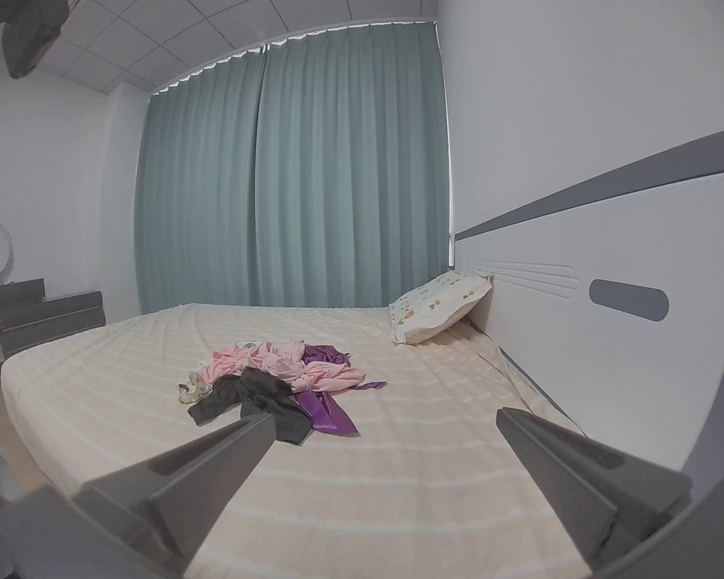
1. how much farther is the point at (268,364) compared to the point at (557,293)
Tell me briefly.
Looks like 15 cm.
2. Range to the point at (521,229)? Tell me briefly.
Roughly 57 cm.
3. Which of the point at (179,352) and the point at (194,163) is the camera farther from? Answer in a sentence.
The point at (194,163) lies farther out.
